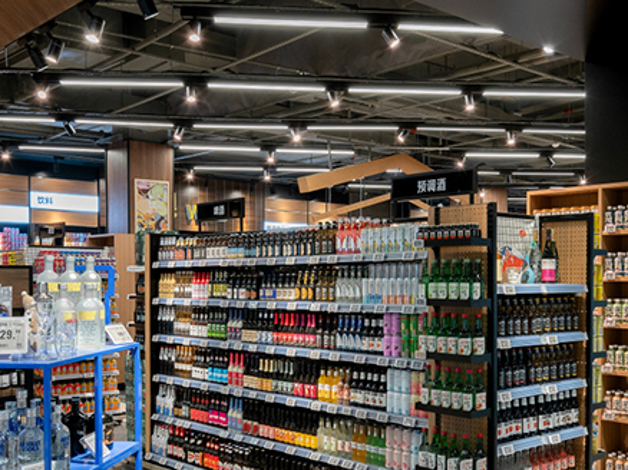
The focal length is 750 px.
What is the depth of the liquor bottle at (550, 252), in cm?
489.5
